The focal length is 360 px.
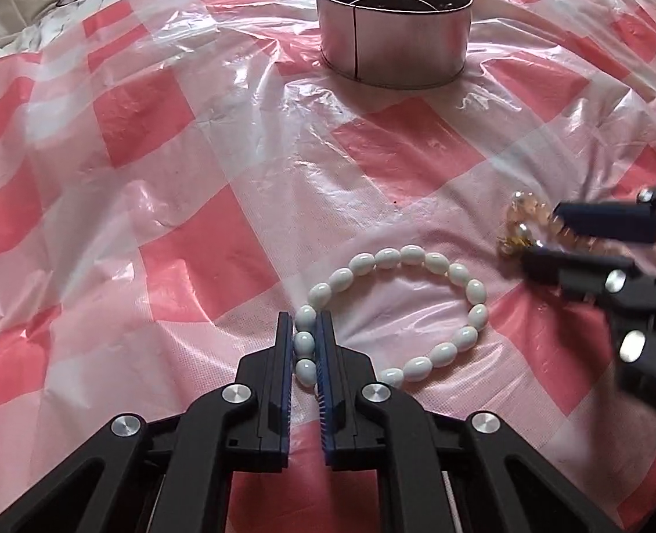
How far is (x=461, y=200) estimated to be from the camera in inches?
5.83

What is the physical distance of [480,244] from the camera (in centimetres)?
13.7

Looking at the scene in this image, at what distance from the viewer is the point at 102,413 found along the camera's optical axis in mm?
105

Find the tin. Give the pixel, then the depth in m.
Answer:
[394,25], 0.152 m

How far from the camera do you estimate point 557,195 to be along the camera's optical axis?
0.482 feet

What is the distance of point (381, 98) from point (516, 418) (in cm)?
16.4

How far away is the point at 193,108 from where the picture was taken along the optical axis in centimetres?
18.2

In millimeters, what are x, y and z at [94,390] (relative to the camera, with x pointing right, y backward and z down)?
(-86, -109, 49)

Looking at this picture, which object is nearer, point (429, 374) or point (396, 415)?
point (396, 415)

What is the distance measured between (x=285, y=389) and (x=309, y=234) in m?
0.076

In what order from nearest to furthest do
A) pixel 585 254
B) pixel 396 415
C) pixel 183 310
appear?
pixel 396 415
pixel 585 254
pixel 183 310

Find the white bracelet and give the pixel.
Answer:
(394, 314)

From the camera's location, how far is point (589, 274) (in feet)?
0.338

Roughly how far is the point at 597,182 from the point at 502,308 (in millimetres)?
101

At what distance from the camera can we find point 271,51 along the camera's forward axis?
0.195 metres

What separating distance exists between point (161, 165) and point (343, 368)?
14.7 cm

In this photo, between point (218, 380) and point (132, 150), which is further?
point (132, 150)

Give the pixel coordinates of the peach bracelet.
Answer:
(526, 224)

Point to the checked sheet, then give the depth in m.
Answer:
[186, 263], 0.150 m

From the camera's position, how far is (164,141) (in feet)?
0.580

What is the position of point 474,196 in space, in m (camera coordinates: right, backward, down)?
(0.066, -0.148, -0.030)
